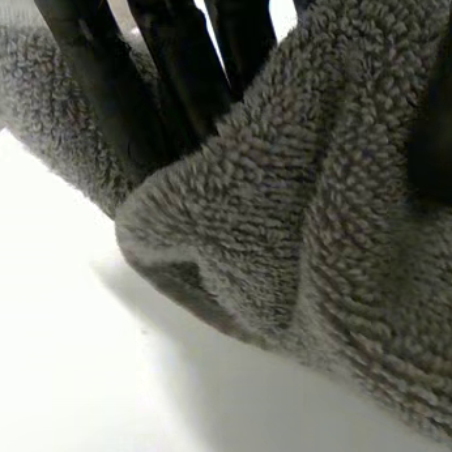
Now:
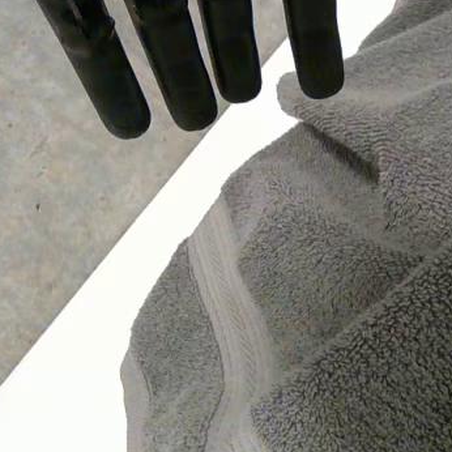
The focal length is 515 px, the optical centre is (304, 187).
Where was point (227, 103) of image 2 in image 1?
out of view
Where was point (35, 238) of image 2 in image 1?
out of view
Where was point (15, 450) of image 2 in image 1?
out of view
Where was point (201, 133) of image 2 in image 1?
out of view
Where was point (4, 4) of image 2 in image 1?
out of view
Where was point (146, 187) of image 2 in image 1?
hidden
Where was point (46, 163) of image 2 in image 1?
out of view
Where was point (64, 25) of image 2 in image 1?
on the gripper
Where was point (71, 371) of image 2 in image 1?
out of view
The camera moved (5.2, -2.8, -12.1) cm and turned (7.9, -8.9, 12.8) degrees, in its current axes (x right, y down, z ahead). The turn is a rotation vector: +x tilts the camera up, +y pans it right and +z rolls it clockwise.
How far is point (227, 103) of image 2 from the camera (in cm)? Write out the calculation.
Same point in image 1: out of view, so can't triangulate
Depth by eye ≈ 71.4 cm
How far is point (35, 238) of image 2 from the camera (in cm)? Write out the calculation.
Same point in image 1: out of view, so can't triangulate
Depth by eye ≈ 60.0 cm
